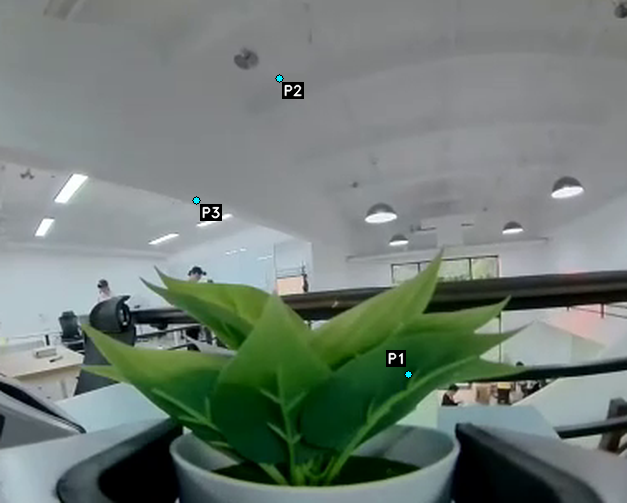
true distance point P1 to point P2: 3.58m
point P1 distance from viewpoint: 0.06m
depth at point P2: 2.88m
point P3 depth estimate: 2.70m
